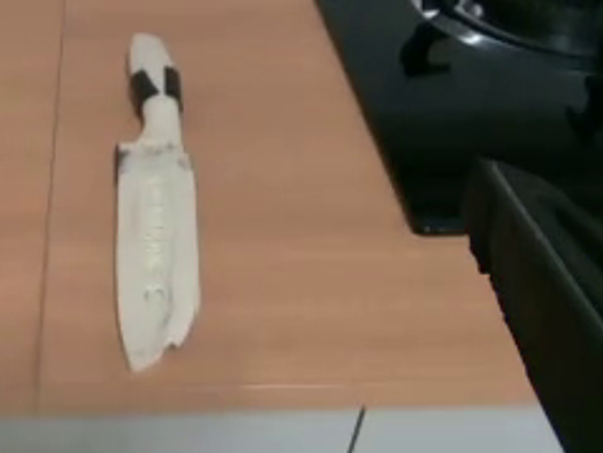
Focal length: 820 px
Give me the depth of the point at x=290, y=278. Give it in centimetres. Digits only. 37.1
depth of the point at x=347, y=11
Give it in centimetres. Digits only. 54.1
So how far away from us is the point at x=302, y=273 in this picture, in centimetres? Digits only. 37.4
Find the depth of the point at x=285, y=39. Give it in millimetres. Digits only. 513
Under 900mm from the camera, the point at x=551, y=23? yes
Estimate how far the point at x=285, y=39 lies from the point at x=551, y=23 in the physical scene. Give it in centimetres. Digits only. 16.6
